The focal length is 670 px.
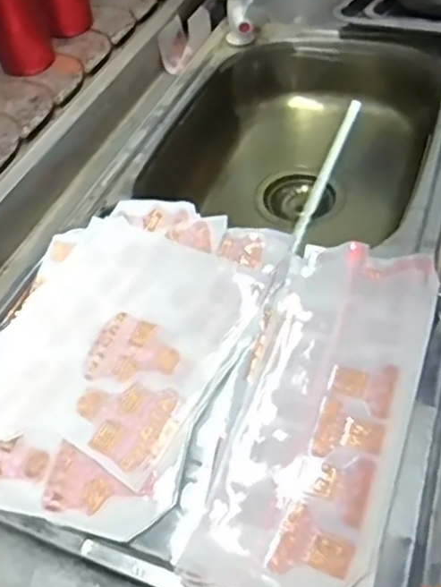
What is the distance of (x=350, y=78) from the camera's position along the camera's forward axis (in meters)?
0.93

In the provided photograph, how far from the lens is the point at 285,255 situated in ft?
1.94

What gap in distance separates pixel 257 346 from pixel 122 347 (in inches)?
4.37

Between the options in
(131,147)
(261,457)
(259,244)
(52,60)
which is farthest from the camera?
(52,60)

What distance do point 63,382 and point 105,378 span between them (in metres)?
0.04

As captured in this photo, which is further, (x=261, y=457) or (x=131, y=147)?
(x=131, y=147)

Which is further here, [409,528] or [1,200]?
[1,200]

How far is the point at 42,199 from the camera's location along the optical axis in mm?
741

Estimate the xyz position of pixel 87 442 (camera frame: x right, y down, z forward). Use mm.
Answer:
(-100, 110, 507)

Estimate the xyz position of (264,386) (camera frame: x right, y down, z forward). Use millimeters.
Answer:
(32, 69, 531)

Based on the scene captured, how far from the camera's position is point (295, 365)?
21.22 inches

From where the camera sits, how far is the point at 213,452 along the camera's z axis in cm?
49.5

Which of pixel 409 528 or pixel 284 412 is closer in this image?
pixel 409 528

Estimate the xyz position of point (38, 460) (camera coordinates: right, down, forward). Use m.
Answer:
(-0.134, 0.122, 0.497)

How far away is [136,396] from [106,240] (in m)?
0.18

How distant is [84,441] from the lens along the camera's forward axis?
1.666 ft

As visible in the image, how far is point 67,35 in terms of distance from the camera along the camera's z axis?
3.124 feet

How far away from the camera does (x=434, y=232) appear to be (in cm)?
61.5

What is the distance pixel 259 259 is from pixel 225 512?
0.728 ft

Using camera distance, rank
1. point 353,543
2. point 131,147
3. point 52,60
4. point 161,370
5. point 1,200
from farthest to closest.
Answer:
point 52,60 → point 131,147 → point 1,200 → point 161,370 → point 353,543

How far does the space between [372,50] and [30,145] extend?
466mm

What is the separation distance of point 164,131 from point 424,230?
34.2 cm

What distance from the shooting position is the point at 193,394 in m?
0.53
